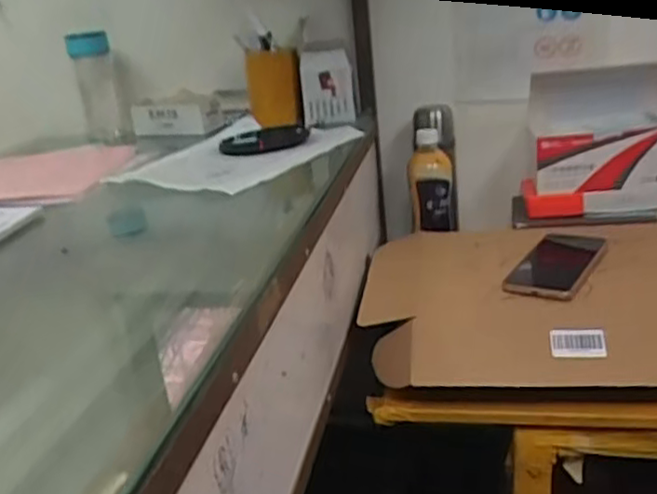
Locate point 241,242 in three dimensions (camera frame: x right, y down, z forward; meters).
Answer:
(-0.151, -0.007, 1.180)

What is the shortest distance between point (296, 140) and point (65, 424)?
0.867 m

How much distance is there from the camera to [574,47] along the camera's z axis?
1.030m

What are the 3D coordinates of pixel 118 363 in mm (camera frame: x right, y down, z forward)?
(-415, 231, 1347)

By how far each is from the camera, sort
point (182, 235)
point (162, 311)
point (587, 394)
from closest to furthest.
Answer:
1. point (587, 394)
2. point (182, 235)
3. point (162, 311)

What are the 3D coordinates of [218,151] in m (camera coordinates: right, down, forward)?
(-0.142, -0.122, 0.874)

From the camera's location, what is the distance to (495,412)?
0.694 metres

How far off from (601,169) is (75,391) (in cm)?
106.7

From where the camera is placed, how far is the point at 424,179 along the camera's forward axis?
1.004 m

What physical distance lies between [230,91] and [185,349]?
614mm

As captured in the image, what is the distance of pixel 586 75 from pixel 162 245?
29.90 inches

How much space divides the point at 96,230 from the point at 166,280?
7.24 inches

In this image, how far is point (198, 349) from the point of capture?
144.1cm

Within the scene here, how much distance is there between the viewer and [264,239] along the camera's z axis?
116.4 centimetres

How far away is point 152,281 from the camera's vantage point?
1345mm

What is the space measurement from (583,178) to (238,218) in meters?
0.522

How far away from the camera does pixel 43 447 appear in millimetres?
1410

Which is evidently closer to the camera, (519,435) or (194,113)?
(519,435)

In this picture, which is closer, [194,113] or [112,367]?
[194,113]

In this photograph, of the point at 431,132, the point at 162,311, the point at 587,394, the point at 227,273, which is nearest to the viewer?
the point at 587,394

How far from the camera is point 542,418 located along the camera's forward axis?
2.257ft

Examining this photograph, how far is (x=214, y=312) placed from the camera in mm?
1427

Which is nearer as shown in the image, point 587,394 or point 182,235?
point 587,394
